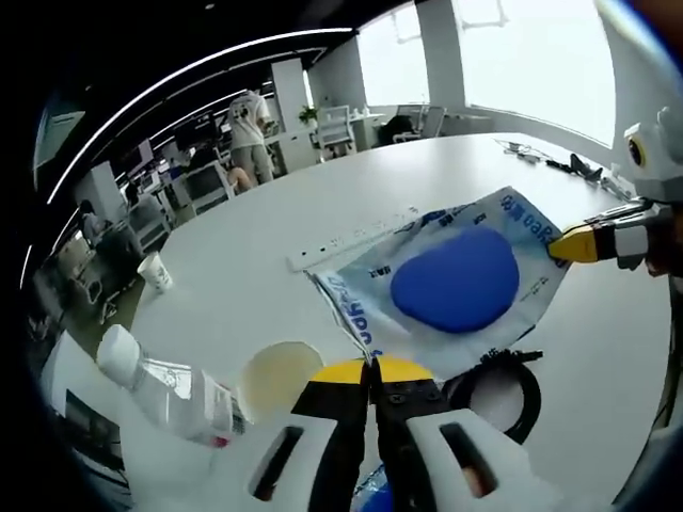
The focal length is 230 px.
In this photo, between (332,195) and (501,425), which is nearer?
(501,425)

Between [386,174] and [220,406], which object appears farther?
[386,174]

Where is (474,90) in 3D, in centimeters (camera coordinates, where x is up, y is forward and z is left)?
(192.3, 172.9, -123.5)

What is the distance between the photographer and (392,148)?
2.863 feet

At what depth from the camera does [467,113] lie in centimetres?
195.6

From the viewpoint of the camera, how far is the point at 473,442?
4.4cm

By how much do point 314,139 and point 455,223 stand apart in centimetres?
299.6

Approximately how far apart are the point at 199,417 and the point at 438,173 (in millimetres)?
686

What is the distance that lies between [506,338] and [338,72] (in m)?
5.34

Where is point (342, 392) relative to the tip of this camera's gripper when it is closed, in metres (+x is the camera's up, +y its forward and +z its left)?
(0.002, -0.050, 0.005)

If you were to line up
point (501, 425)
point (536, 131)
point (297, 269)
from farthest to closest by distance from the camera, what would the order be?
1. point (536, 131)
2. point (297, 269)
3. point (501, 425)

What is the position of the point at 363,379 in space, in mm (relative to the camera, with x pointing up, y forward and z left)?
(-51, 90, 0)

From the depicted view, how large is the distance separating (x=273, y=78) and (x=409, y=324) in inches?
226.11

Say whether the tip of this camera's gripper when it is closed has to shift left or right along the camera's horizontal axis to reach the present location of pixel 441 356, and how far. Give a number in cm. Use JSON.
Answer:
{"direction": "right", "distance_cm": 5.4}

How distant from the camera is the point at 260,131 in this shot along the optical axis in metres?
1.93

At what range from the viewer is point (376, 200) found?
0.50m

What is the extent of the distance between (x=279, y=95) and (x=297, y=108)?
1.856ft

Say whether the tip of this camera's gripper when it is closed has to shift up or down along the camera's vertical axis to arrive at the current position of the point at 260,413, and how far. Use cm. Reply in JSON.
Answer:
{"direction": "down", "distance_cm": 5.7}

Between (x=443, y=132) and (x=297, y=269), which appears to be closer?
(x=297, y=269)

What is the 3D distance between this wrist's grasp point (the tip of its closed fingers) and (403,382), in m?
0.05

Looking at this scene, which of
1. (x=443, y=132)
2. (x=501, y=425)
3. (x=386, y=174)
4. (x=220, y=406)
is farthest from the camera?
(x=443, y=132)

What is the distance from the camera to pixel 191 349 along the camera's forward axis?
24.8 cm

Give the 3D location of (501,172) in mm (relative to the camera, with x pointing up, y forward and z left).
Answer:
(282, 566, -428)

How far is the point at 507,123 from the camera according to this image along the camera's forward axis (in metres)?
1.60

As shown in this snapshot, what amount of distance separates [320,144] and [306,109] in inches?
30.91

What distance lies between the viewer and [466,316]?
14.1cm

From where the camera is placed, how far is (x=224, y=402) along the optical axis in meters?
0.11
